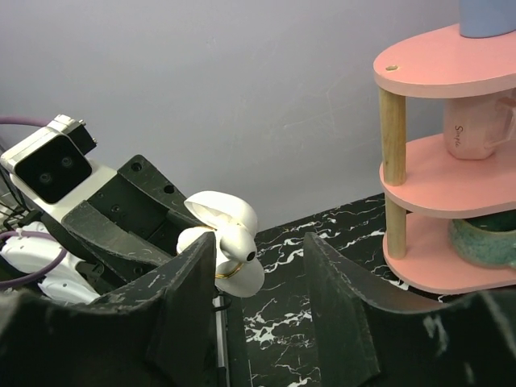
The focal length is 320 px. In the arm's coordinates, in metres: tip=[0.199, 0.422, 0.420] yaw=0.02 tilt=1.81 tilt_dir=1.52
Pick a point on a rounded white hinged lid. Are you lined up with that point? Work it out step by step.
Rounded white hinged lid: pixel (219, 210)
Going straight down, the gripper lands at: (257, 238)
Gap right in the image: about -0.017 m
Gap up in the image: about 0.014 m
Image right, in the arm's axes = (cos(yaw), sin(yaw)) = (cos(0.02), sin(0.02)) = (1.000, 0.020)
Image up, in the arm's axes = (-sin(yaw), cos(yaw)) = (-0.020, 1.000)
Move = gap right * image right + gap up * image up = -0.017 * (1.000, 0.020) + 0.014 * (-0.020, 1.000) = (-0.017, 0.014) m
New position = tip + move = (0.199, 0.422) + (-0.017, 0.014) = (0.182, 0.436) m
Distance to move = sqrt((-0.017)^2 + 0.014^2) = 0.022 m
Lined up (within 0.02 m)? 0.022 >= 0.02, so no
